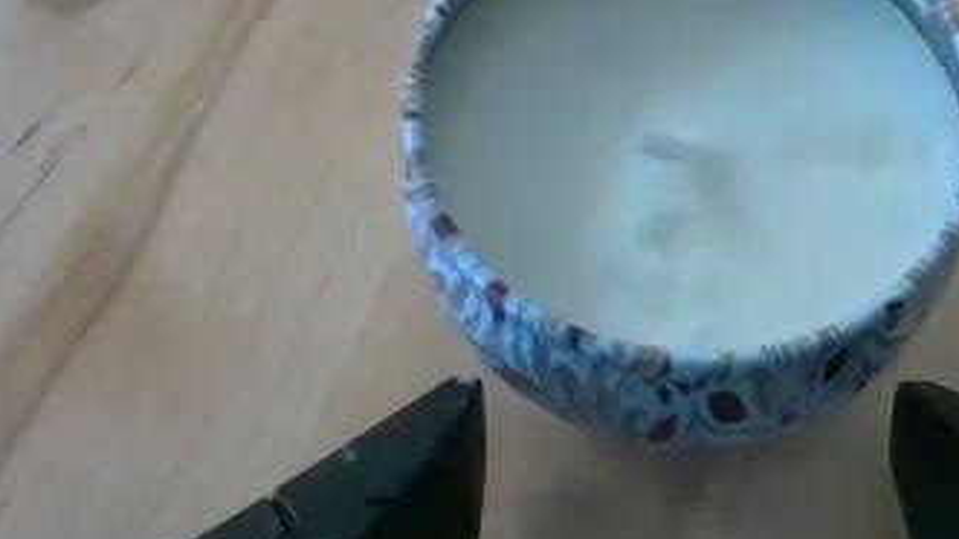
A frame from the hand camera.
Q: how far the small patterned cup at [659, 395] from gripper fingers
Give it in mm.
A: 29 millimeters.
